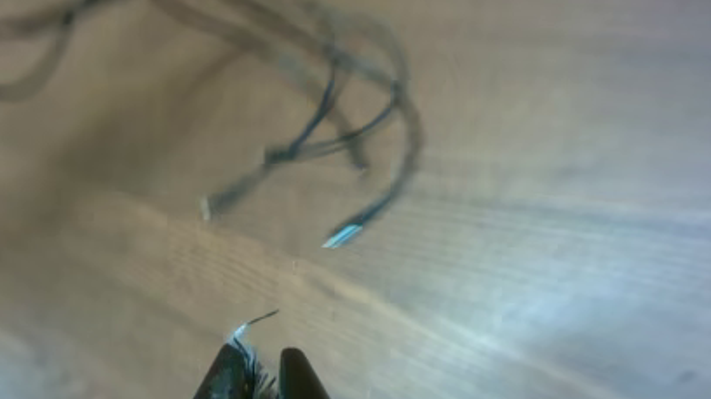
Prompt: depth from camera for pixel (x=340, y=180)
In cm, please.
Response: Its depth is about 44.0 cm.

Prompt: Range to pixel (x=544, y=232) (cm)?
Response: About 38.5 cm from the camera.

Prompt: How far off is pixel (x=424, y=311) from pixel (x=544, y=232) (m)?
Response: Best guess: 0.093 m.

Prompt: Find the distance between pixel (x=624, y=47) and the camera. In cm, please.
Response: Estimated at 39.9 cm.

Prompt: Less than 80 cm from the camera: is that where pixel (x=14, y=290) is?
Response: Yes.

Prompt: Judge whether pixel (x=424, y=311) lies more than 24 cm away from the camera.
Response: Yes.

